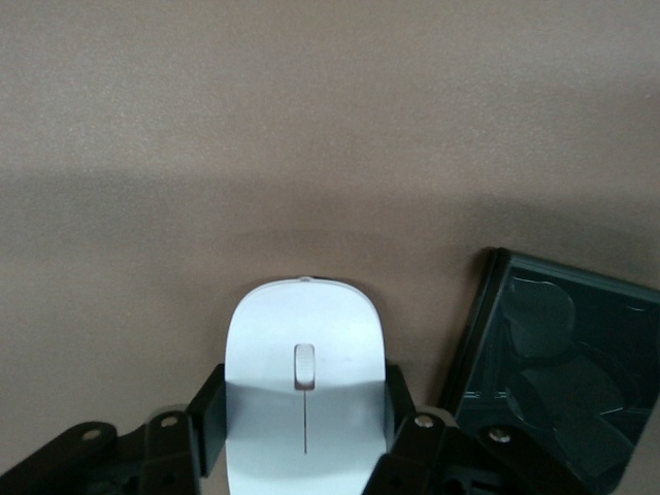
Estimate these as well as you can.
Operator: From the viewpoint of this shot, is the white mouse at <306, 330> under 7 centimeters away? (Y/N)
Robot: N.
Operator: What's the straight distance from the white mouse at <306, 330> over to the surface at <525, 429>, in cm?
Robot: 9 centimeters.
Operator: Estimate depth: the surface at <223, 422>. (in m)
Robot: 0.14 meters.
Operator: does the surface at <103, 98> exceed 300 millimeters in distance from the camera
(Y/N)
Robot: N.
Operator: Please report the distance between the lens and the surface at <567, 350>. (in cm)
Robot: 14 centimeters.
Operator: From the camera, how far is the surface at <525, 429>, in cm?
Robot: 14 centimeters.
